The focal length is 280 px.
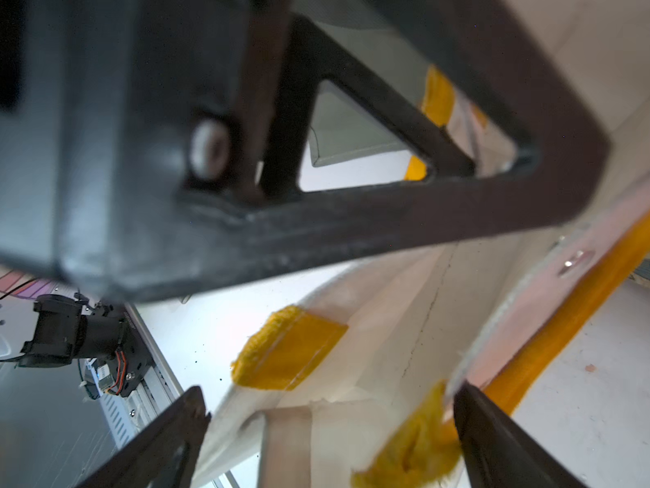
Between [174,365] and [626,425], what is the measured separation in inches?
20.34

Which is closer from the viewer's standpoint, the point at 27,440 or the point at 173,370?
the point at 173,370

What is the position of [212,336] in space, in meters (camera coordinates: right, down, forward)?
(-0.164, 0.126, 0.411)

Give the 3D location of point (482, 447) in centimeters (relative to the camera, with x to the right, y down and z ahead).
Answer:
(4.7, 5.6, 8.0)

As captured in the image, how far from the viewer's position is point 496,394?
126mm

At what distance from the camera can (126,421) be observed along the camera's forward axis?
43.6cm

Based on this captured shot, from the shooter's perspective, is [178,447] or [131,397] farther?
[131,397]

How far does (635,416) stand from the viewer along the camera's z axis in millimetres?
205

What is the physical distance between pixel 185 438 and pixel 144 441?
0.63 inches

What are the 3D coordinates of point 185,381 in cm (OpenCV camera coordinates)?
(-20.3, 18.7, 41.1)

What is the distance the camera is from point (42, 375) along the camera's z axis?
572 mm

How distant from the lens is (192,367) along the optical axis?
1.352ft

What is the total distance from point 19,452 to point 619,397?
89.0 centimetres

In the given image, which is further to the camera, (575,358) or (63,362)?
(63,362)

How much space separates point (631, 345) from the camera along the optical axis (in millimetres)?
217

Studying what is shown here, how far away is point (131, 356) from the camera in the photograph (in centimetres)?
46.2

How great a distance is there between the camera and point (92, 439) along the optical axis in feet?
1.494

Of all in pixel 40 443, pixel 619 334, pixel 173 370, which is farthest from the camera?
pixel 40 443

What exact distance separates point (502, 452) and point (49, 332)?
21.16 inches

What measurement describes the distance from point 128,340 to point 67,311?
0.096 metres

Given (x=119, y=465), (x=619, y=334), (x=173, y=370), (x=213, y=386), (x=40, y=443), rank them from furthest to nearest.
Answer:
(x=40, y=443) → (x=173, y=370) → (x=213, y=386) → (x=619, y=334) → (x=119, y=465)

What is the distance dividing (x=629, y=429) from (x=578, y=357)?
0.172ft

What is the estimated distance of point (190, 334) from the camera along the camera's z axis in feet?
1.419
